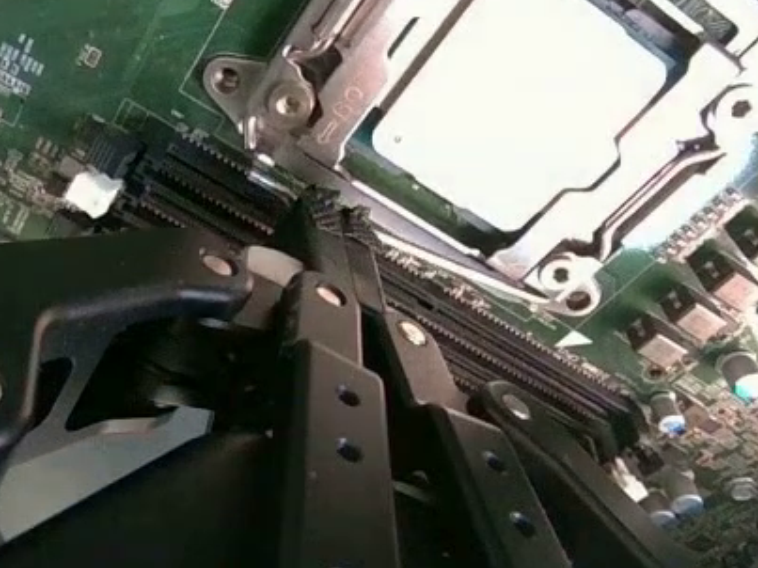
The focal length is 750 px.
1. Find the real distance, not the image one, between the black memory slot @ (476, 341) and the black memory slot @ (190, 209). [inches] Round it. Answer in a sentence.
The real-world distance between the black memory slot @ (476, 341) and the black memory slot @ (190, 209) is approximately 3 inches.
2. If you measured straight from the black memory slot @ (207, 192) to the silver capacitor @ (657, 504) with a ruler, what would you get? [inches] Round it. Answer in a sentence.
The segment joining the black memory slot @ (207, 192) and the silver capacitor @ (657, 504) has a length of 6 inches.
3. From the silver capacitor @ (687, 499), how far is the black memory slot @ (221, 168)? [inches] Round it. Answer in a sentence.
The vector from the silver capacitor @ (687, 499) to the black memory slot @ (221, 168) has a length of 6 inches.
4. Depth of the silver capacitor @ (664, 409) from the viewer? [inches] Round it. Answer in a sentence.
In camera coordinates, the silver capacitor @ (664, 409) has a depth of 7 inches.
